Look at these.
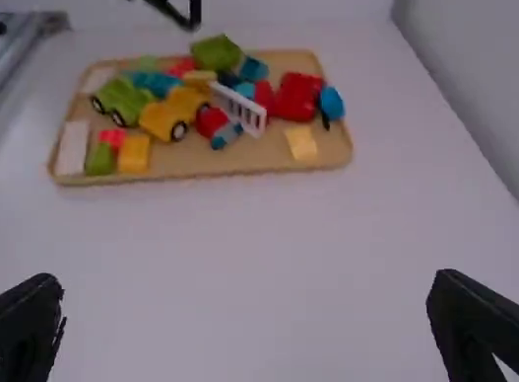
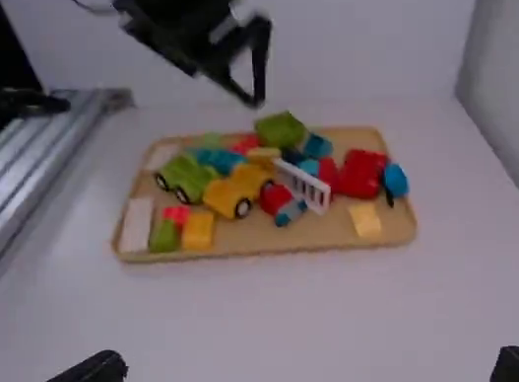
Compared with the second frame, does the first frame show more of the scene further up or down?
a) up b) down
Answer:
b)
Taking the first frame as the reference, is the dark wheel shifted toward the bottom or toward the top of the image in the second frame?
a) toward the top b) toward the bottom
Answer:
b)
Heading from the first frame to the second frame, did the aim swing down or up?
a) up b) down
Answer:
a)
